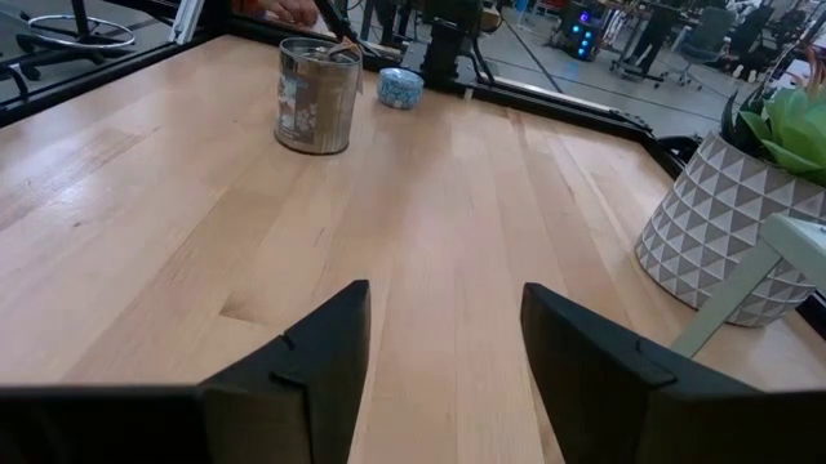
> I'm about to grab the blue patterned round candle. How wide is it in cm? Just the number.
5.7
